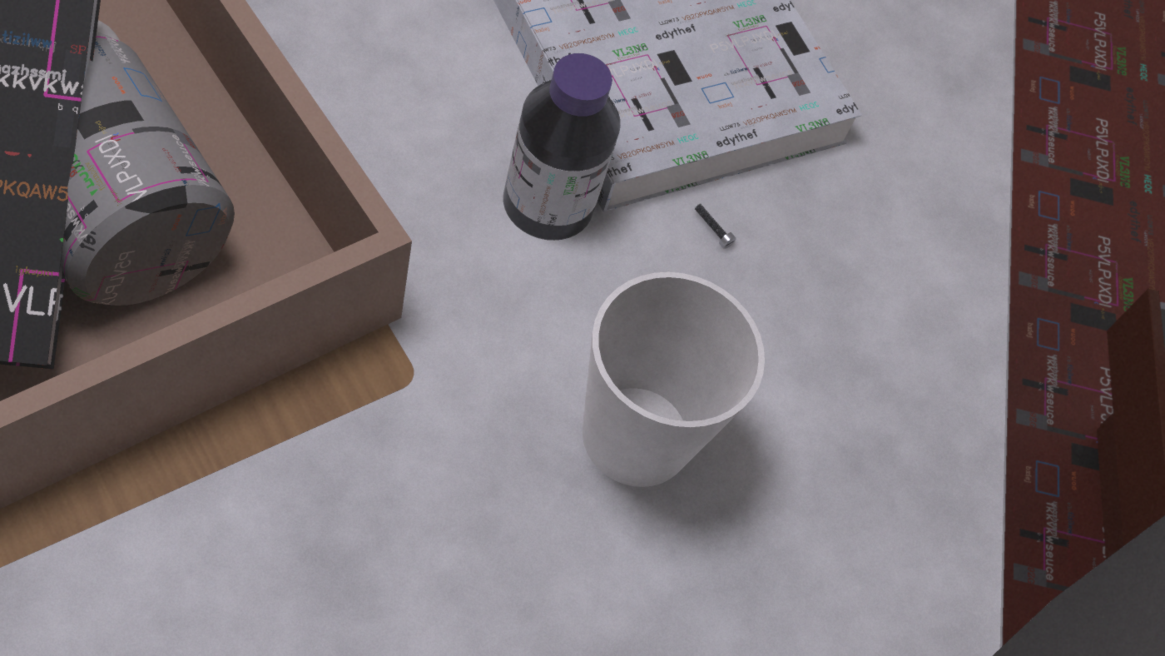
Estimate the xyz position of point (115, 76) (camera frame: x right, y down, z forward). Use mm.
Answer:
(-228, -123, 718)

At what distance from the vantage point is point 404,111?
0.846 meters

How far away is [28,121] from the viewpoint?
689mm

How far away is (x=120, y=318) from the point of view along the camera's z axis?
74.6 centimetres

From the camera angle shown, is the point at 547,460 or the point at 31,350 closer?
the point at 31,350

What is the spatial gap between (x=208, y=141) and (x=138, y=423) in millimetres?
183

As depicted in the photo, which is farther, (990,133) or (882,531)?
(990,133)

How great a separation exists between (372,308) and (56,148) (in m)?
0.169

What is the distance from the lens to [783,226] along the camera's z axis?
853 mm

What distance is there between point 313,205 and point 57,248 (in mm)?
144

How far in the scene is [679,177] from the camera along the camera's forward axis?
33.21 inches

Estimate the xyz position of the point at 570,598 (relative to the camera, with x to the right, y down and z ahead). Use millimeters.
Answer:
(-6, 132, 717)

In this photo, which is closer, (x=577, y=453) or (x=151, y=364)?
(x=151, y=364)

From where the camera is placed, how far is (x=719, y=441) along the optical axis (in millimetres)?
775

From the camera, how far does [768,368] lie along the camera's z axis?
2.635 ft

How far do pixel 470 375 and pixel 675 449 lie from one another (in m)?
0.129

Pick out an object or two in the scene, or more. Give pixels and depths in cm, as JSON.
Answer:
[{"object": "jar", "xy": [136, 188], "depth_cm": 68.4}, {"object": "bolt", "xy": [716, 227], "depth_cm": 83.6}]

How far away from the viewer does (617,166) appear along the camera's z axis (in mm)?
818
